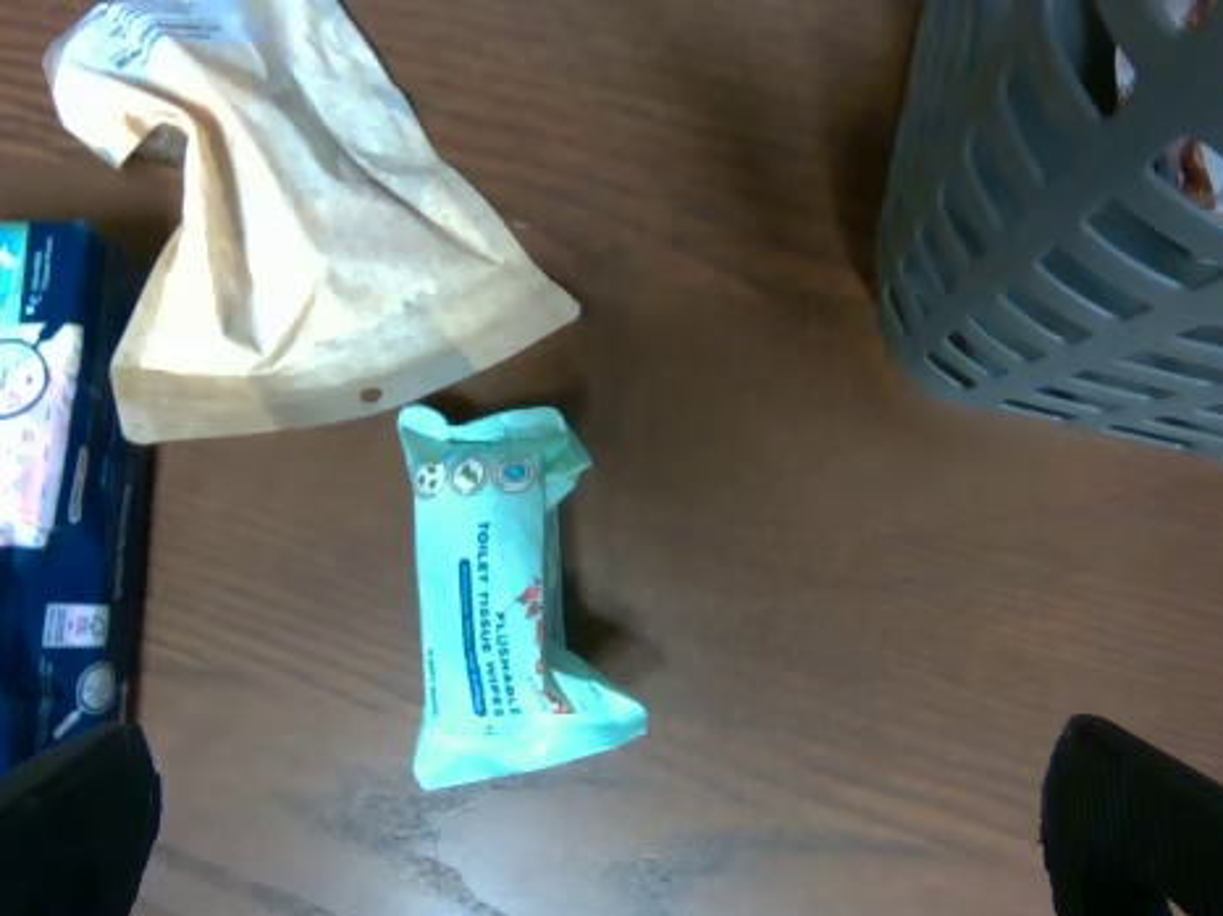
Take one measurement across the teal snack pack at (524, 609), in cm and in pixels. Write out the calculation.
Actual size ≈ 11.7 cm
Edge pixels: (516, 411), (532, 770)
Apparent size = √((532 − 516)² + (770 − 411)²) = 359 px
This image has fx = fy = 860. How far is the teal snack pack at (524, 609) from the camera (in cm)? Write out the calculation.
Depth = focal length × actual size ÷ apparent size = 860 × 11.7 ÷ 359 = 28.0 cm
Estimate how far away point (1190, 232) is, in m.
0.14
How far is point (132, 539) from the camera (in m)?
0.31
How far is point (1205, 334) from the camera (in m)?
0.17
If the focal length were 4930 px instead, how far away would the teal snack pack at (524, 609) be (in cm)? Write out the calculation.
Depth = focal length × actual size ÷ apparent size = 4930 × 11.7 ÷ 359 = 160.7 cm
